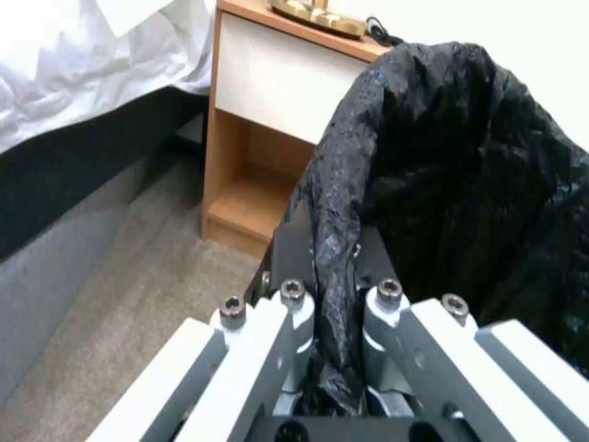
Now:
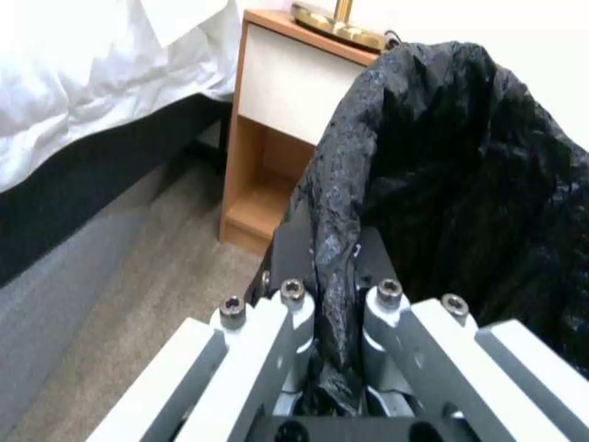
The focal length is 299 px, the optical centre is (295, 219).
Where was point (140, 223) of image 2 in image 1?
[118, 223]
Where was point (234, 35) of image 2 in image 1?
[203, 24]
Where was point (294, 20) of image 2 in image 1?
[271, 8]
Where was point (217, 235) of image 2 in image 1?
[199, 232]
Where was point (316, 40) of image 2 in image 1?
[294, 28]
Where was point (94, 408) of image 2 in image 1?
[65, 418]
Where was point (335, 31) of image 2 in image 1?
[313, 18]
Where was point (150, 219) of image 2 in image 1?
[129, 218]
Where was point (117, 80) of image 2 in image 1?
[72, 73]
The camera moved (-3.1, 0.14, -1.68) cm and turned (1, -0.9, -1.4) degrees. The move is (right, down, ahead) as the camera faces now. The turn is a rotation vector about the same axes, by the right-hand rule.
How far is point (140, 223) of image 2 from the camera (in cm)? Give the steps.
In image 1: (118, 223)
Lens distortion: small
Without the rotation = (118, 223) rotated by (-1, 0.9, 1.4) degrees = (124, 224)
Shift in x = 124 - 140 = -16 px
Pixels from centre = 124 - 295 = -171 px
Depth = (focal length · move right - pixels from centre · move ahead) / shift = (299 · (-3.1) - (-171) · (-1.68)) / (-16) = (-926.9 - 287.28) / (-16) = -1214.18 / (-16) = 75.9 cm
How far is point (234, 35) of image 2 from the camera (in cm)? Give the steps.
In image 1: (203, 24)
Lens distortion: small, but non-square pixels can throw off triangulation
Depth by eye ≈ 46.4 cm
